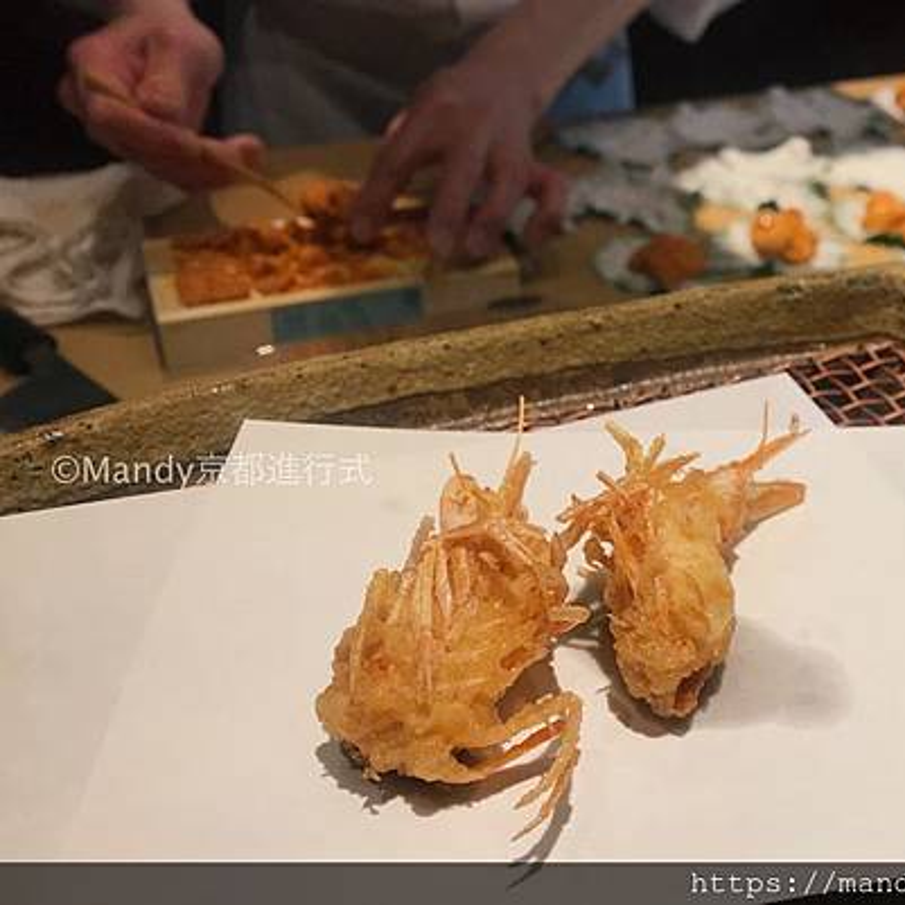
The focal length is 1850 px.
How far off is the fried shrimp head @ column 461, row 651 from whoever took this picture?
304mm

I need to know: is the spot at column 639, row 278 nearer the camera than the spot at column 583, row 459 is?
No

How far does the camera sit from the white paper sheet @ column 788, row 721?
309mm

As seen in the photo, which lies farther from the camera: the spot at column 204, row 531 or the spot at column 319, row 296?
The spot at column 319, row 296

